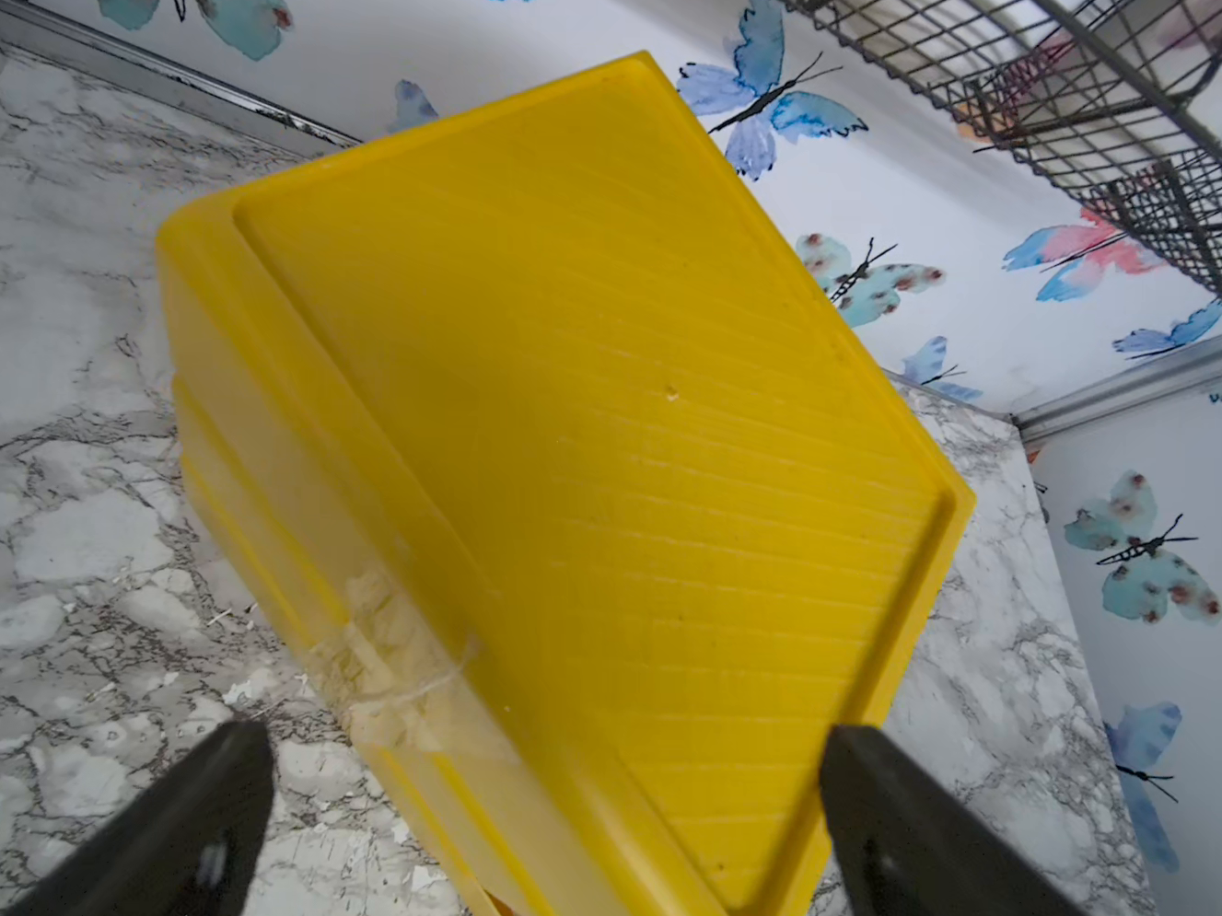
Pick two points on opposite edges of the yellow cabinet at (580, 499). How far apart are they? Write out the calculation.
Physical size ≈ 20.0 cm
Edges: (342, 153), (828, 858)
Apparent size = √((828 - 342)² + (858 - 153)²) = 856 px
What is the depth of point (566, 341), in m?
0.170
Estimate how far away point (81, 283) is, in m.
0.329
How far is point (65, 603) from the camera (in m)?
0.279
